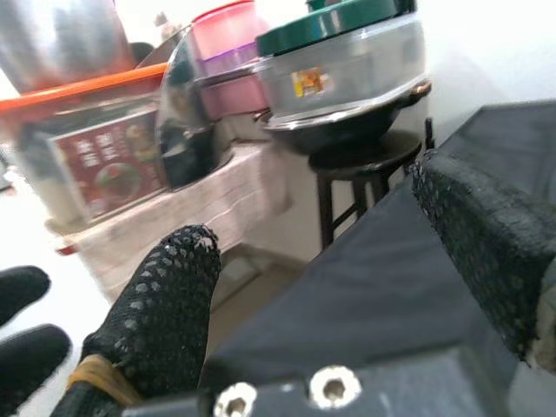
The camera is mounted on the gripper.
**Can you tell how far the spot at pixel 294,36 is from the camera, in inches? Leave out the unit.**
24.5

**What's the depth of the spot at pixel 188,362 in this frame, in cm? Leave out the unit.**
7.4

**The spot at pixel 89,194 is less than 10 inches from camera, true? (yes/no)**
no

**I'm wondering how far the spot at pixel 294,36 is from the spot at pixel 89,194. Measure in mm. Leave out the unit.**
526

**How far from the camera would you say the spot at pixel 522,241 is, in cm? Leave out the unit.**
6.1

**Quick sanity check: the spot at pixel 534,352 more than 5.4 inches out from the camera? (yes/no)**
no

